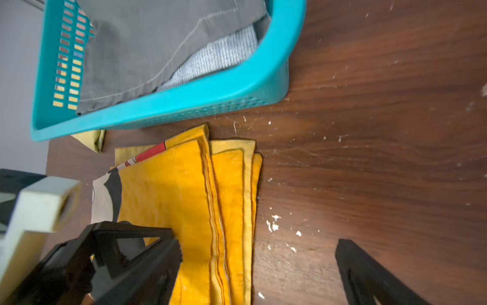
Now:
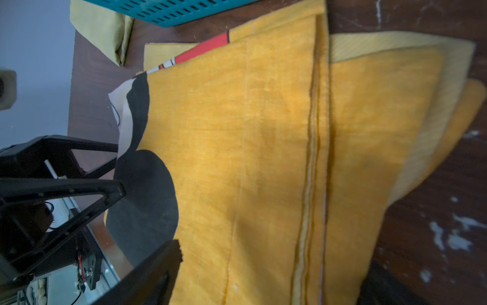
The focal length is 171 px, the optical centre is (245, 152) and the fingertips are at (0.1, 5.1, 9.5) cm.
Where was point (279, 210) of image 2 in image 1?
[201, 232]
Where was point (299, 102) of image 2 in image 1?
[200, 177]
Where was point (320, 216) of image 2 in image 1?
[220, 229]
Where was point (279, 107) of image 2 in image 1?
[192, 181]
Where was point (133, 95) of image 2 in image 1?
[109, 183]
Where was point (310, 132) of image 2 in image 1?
[206, 190]
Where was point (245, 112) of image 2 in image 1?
[178, 186]
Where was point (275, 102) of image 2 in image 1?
[190, 178]
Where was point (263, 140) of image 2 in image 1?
[188, 198]
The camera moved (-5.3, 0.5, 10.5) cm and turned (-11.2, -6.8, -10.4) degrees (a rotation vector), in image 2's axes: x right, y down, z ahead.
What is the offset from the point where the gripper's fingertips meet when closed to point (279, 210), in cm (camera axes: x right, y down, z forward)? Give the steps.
Same point in image 1: (201, 232)
Lens distortion: small
Without the rotation = (201, 232) rotated by (11.2, 6.8, 10.4) degrees = (215, 186)
Parallax in x = 215 - 279 = -64 px
Pixels from centre = 215 - 245 = -30 px
Depth = (focal length × move right - pixels from centre × move ahead) / parallax = (171 × (-5.3) - (-30) × 10.5) / (-64) = (-906.3 - (-315)) / (-64) = -591.3 / (-64) = 9.2 cm
Right of the camera ≈ 1.9 cm
Down from the camera ≈ 2.9 cm
From the fingertips = (right, down, depth) - fingertips = (1.9, 2.9, 9.2) - (0.1, 5.1, 9.5) = (1.8, -2.2, -0.3) cm
Between the fingers? no
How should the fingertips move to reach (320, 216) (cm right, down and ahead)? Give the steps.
Same point in image 1: (220, 229)
Lens distortion: small
Without the rotation = (220, 229) rotated by (11.2, 6.8, 10.4) degrees = (232, 188)
Parallax in x = 232 - 320 = -88 px
Pixels from centre = 232 - 245 = -13 px
Depth = (focal length × move right - pixels from centre × move ahead) / parallax = (171 × (-5.3) - (-13) × 10.5) / (-88) = (-906.3 - (-136.5)) / (-88) = -769.8 / (-88) = 8.7 cm
Right of the camera ≈ 3.8 cm
Down from the camera ≈ 3.0 cm
From the fingertips = (right, down, depth) - fingertips = (3.8, 3.0, 8.7) - (0.1, 5.1, 9.5) = (3.7, -2.1, -0.8) cm
Between the fingers? no
